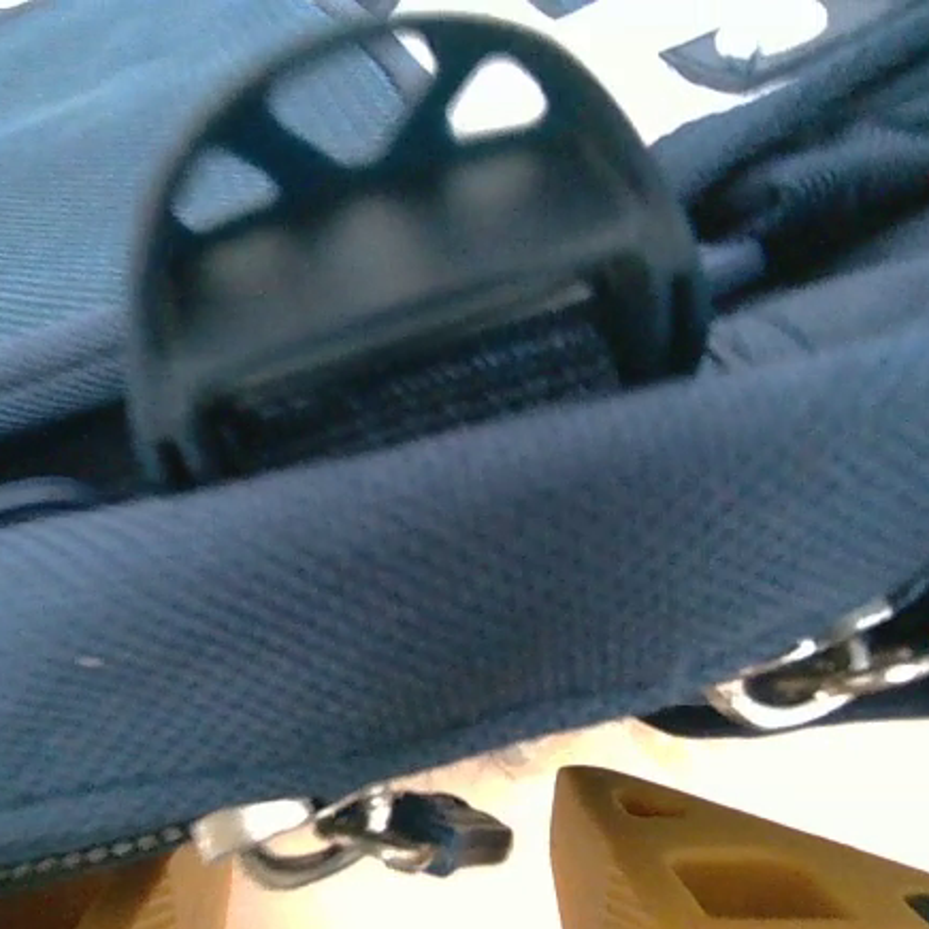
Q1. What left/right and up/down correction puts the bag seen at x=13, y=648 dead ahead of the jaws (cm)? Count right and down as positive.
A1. [-2.3, -4.2]

